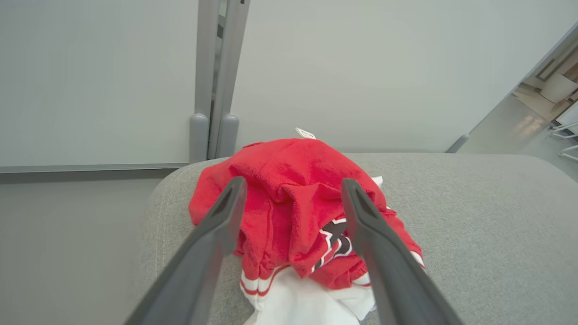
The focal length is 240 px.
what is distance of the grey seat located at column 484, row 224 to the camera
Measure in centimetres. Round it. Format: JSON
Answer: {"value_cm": 36}
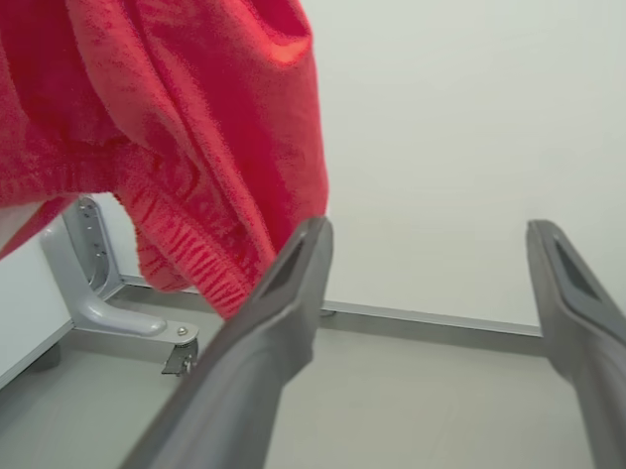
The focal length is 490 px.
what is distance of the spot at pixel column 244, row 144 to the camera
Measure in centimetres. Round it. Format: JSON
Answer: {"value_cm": 18}
